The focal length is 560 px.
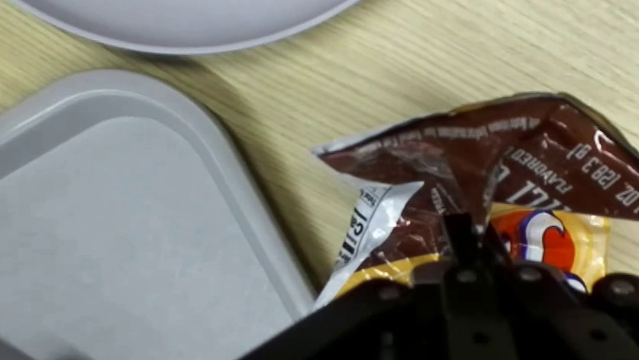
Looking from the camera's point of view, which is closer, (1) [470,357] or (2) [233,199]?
(1) [470,357]

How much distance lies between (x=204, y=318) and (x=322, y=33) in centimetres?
14.0

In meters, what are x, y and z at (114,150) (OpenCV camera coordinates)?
(-0.090, -0.013, 0.255)

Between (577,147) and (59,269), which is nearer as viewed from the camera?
(577,147)

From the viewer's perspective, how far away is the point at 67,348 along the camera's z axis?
0.918 ft

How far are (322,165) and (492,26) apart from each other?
0.294 feet

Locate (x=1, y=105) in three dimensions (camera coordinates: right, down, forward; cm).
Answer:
(-14.3, -3.4, 26.5)

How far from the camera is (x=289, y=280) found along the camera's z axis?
0.236 m

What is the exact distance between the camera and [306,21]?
21.6 cm

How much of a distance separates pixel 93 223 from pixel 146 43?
89 mm

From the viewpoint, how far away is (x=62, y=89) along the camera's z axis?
238mm

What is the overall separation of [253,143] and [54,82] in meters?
0.083

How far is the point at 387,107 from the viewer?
0.232m

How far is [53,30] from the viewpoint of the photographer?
0.829 feet

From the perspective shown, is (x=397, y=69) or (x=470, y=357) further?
(x=397, y=69)

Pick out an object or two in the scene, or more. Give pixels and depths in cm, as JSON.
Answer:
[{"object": "crumpled snack bag", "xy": [559, 160], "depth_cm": 14.8}]

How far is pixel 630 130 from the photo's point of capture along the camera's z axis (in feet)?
0.704

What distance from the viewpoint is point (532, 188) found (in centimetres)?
15.3
